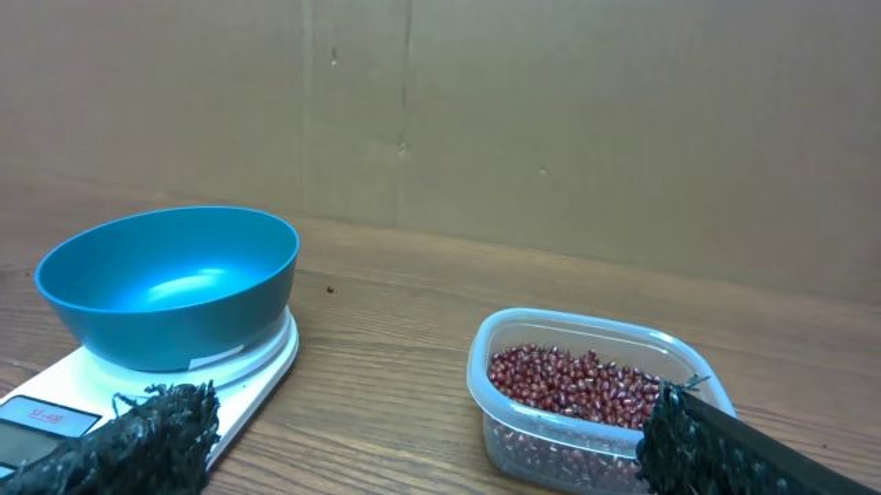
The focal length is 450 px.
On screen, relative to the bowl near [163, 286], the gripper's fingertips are lower.
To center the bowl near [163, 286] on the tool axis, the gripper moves 23 cm left and 12 cm down.
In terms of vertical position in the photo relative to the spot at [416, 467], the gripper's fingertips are further up.
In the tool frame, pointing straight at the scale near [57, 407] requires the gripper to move down.
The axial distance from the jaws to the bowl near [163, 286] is 25 cm.
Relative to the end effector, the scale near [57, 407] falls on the left.
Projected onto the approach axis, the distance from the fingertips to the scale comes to 14 cm.
